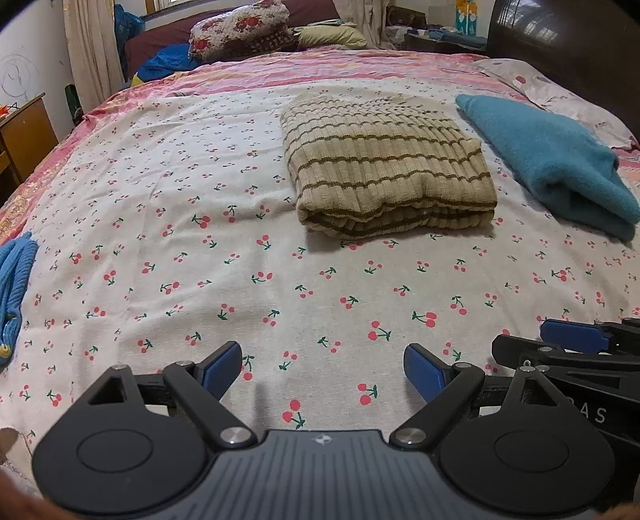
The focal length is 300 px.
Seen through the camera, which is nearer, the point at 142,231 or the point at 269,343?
the point at 269,343

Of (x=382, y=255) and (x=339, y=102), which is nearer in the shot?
(x=382, y=255)

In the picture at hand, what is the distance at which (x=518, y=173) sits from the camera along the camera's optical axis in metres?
0.29

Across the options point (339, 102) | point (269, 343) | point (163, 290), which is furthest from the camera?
point (339, 102)

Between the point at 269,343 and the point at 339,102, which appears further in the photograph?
the point at 339,102

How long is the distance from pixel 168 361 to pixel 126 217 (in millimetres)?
188

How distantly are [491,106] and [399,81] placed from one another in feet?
1.14

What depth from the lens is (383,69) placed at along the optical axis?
2.187ft

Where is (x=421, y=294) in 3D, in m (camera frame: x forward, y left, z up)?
(0.213, -0.073, -0.012)

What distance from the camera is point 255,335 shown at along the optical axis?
0.20 meters

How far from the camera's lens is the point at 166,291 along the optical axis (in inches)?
8.62

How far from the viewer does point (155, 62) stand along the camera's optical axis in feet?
4.31

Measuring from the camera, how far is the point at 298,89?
531mm

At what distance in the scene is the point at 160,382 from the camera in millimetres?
86

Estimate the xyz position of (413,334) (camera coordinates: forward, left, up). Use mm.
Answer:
(192, -61, -38)

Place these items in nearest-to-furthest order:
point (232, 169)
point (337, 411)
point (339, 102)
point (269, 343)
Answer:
point (337, 411)
point (269, 343)
point (232, 169)
point (339, 102)

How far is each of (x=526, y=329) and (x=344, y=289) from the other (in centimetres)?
14.6

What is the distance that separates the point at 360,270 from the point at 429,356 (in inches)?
4.55

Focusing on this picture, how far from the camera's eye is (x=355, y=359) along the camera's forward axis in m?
0.18

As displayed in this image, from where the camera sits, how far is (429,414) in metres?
0.07

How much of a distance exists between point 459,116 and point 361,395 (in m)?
0.52

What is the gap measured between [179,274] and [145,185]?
0.16m

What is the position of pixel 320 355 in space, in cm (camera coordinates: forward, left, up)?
(18.6, 0.2, -4.9)
